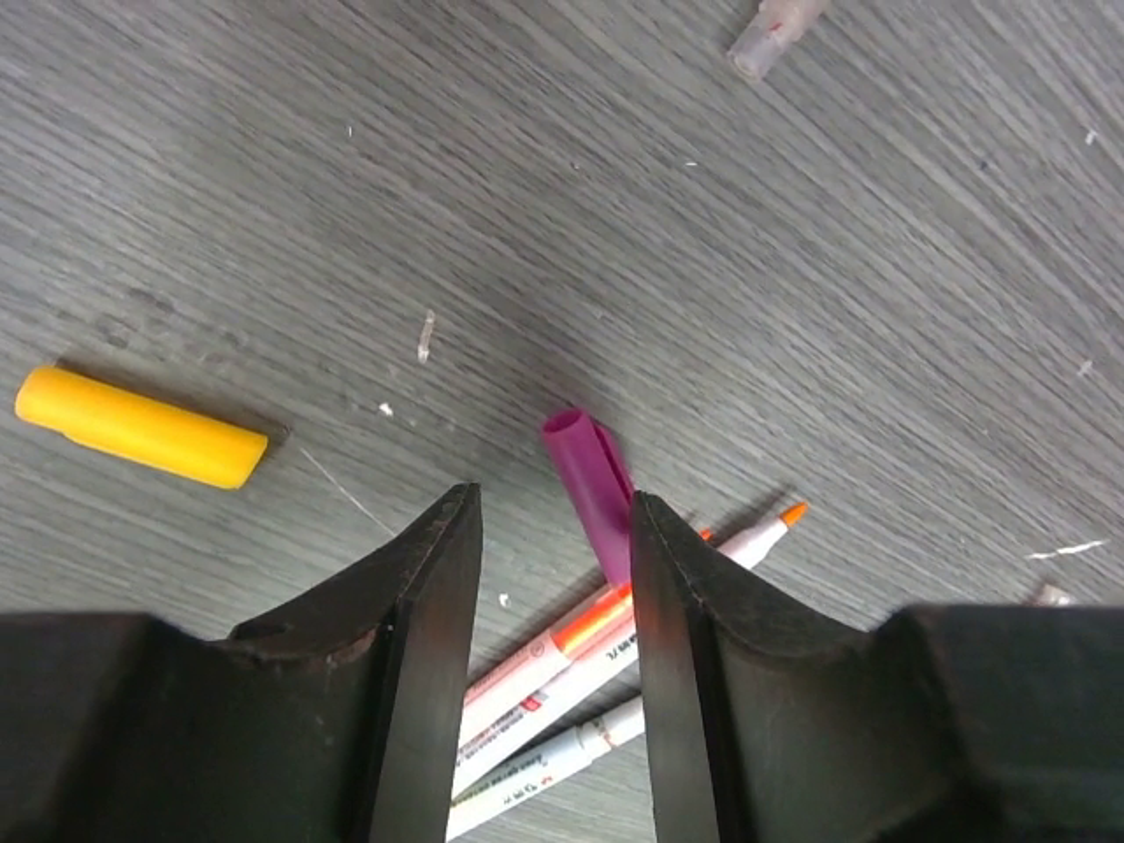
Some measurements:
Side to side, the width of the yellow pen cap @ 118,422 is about 12 millimetres.
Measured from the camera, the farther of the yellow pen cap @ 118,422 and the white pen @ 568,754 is the white pen.
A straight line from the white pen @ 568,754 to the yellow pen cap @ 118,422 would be 132 millimetres long.
